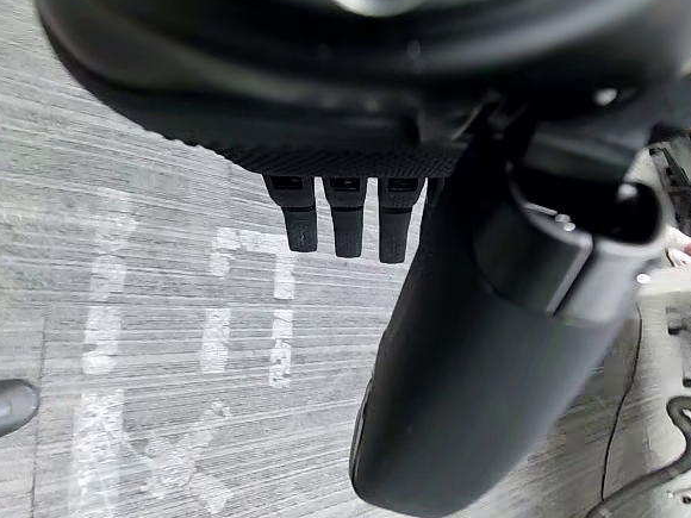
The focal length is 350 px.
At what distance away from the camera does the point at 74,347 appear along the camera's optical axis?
50.4cm

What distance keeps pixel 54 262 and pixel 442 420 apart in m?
0.598

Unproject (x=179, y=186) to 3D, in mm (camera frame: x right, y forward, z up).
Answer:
(-264, 600, 115)

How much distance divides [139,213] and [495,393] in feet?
2.021

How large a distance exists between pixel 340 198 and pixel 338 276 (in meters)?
0.601

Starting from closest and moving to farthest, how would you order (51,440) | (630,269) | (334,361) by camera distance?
(630,269), (51,440), (334,361)

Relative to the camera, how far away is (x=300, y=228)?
0.554 feet

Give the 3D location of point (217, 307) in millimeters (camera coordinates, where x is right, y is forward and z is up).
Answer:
(-212, 608, -83)

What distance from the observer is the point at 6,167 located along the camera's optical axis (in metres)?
0.486

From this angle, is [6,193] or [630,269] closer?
[630,269]

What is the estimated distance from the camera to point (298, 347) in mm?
676

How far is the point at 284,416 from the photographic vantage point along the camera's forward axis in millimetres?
642

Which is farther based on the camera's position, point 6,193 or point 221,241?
point 221,241

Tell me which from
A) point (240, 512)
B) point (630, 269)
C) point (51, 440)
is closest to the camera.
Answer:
point (630, 269)

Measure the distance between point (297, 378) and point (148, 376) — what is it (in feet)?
0.791

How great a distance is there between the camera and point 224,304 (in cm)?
61.5

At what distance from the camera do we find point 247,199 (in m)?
0.661

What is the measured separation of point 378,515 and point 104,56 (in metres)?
0.873

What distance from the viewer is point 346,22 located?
3.9 cm

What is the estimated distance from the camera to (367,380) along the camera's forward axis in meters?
0.752

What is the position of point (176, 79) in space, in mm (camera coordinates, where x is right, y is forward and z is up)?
(-20, 45, 21)

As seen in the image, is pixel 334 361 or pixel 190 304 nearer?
pixel 190 304

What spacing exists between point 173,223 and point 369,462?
59.6 cm
